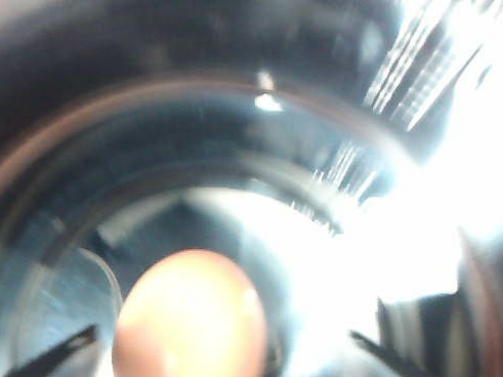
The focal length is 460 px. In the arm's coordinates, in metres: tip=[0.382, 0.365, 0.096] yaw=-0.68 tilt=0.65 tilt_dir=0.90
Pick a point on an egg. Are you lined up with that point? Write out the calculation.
Egg: pixel (189, 346)
Where the gripper would land, going straight down: (219, 336)
Gap right in the picture ≈ -0.007 m
Gap up in the picture ≈ -0.003 m
Picture right, in the arm's axes = (cos(yaw), sin(yaw)) = (cos(-0.68), sin(-0.68)) = (0.778, -0.629)
Picture up, in the arm's axes = (-sin(yaw), cos(yaw)) = (0.629, 0.778)
Move = gap right * picture right + gap up * picture up = -0.007 * (0.778, -0.629) + (-0.003) * (0.629, 0.778) = (-0.007, 0.002) m
Goal = tip + move = (0.382, 0.365) + (-0.007, 0.002) = (0.375, 0.367) m
Distance to move = sqrt((-0.007)^2 + 0.002^2) = 0.007 m
Lined up (within 0.02 m)? 0.007 < 0.02, so yes
